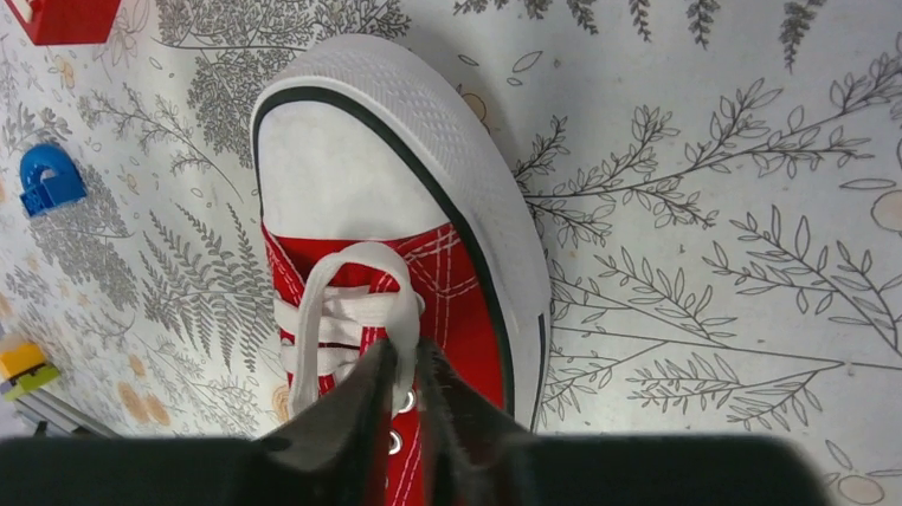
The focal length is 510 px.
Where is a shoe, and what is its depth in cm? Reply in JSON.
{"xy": [404, 246], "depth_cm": 13.7}
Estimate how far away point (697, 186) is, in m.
0.129
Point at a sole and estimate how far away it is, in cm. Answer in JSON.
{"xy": [359, 71], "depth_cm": 12.9}
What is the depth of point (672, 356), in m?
0.150
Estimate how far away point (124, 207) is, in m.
0.295
